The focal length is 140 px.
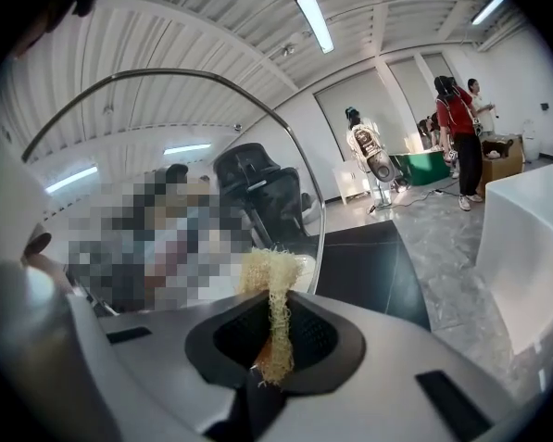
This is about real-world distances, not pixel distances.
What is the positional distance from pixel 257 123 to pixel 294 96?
112.4 centimetres

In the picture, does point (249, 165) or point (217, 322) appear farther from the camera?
point (249, 165)

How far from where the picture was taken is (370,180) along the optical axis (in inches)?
69.95

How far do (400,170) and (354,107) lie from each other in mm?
1599

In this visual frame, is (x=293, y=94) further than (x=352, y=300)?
Yes

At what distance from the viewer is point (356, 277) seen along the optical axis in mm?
212

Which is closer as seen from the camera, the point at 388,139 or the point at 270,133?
the point at 388,139

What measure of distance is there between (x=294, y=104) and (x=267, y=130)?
2.930 ft

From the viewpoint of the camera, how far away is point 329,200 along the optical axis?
3.24 m

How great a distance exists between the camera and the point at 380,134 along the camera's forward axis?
7.155 ft

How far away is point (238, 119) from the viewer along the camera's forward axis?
3.01 metres

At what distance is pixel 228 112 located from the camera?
255.8cm

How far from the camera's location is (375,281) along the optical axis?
0.598ft

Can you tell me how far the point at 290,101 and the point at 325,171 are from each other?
6.125ft

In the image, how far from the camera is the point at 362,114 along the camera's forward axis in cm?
217.6

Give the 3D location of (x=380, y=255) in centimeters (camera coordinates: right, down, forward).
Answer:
(19.6, 6.5, 22.3)

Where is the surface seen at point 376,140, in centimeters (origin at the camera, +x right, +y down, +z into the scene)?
(127.8, -104.7, 140.9)

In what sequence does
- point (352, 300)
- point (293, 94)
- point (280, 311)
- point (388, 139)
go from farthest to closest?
point (293, 94), point (388, 139), point (352, 300), point (280, 311)

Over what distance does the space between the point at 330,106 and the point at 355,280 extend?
139.84 inches

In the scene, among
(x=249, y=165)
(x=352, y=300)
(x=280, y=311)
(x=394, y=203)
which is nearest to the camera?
(x=280, y=311)

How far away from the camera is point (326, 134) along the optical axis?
105.35 inches

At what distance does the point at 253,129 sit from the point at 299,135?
125.4 cm

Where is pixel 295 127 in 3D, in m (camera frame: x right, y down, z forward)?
(0.435, -2.177, 2.876)
